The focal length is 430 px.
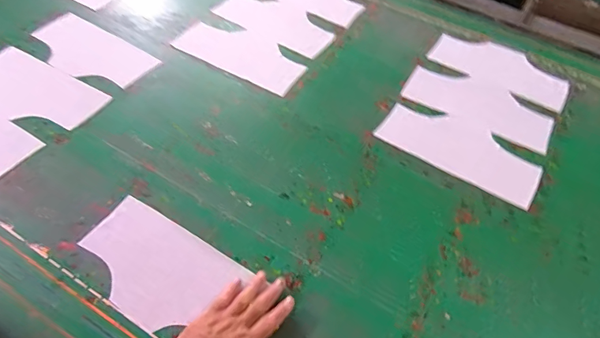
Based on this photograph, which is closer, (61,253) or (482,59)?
(61,253)

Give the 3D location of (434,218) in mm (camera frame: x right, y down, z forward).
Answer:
(238, 87, 761)

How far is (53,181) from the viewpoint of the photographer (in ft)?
2.58

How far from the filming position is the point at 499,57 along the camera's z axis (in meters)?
1.05

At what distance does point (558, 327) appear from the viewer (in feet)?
2.13

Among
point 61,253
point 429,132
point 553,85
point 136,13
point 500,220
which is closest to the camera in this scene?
point 61,253

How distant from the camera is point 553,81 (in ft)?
3.33

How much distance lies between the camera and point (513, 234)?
0.76 m

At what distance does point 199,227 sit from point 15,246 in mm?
297

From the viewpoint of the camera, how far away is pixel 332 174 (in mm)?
809

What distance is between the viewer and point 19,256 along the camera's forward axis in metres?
0.70

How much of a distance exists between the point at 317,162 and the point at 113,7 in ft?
2.46

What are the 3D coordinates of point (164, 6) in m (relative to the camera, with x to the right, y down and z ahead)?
(-0.363, -0.435, 1.157)

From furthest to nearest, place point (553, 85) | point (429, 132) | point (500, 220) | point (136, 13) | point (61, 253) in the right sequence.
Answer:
point (136, 13), point (553, 85), point (429, 132), point (500, 220), point (61, 253)

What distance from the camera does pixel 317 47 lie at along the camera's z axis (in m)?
1.06

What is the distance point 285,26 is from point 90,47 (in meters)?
0.50

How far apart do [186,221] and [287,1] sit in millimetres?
735

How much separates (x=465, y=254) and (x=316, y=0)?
815mm

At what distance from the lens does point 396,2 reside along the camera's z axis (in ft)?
4.11

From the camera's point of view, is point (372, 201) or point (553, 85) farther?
point (553, 85)

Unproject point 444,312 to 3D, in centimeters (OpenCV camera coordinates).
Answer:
(22.0, 21.9, 65.7)

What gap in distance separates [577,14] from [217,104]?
1.60m

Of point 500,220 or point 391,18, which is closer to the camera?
point 500,220
